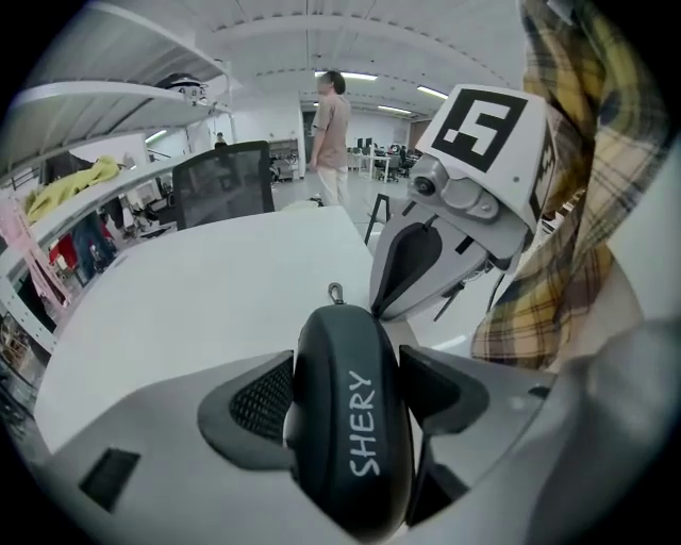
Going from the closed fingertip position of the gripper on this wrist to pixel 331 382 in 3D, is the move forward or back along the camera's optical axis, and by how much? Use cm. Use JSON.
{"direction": "back", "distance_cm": 2.8}

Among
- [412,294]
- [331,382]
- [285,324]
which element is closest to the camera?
[331,382]

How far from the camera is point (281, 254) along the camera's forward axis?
260mm

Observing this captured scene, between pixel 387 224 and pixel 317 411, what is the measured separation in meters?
0.161

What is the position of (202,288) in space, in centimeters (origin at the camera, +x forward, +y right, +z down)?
(19.7, -21.3, 2.7)

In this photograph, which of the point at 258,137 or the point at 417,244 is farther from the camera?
the point at 258,137

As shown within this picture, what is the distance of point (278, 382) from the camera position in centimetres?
8.1

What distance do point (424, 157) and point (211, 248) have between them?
38.1cm

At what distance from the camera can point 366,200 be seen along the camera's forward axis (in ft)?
9.907

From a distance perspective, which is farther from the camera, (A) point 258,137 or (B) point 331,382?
(A) point 258,137

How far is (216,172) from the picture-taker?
0.525 meters

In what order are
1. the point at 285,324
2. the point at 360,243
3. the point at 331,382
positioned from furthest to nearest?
the point at 360,243 → the point at 285,324 → the point at 331,382

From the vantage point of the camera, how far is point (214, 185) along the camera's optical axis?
0.538 metres

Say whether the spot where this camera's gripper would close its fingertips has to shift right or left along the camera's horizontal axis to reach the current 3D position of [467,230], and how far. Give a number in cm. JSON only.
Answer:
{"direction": "right", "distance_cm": 7.7}

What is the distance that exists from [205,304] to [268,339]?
0.114m

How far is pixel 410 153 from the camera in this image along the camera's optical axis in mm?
4372

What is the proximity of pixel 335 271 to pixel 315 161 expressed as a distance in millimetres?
1484

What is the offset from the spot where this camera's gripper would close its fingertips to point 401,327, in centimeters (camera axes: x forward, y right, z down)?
(5.2, 5.4, 0.7)

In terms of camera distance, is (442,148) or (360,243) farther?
(360,243)

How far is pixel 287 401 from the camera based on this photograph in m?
0.088

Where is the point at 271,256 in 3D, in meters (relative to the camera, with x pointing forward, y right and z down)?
(0.258, -0.122, -0.025)

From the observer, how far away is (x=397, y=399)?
8.2 cm

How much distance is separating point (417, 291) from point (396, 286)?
0.095 feet

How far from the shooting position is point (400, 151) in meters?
4.075

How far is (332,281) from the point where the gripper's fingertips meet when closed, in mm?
114

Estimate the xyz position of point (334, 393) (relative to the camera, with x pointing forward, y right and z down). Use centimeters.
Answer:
(7.6, -0.5, 6.8)

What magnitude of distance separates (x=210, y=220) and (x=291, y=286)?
67.9cm
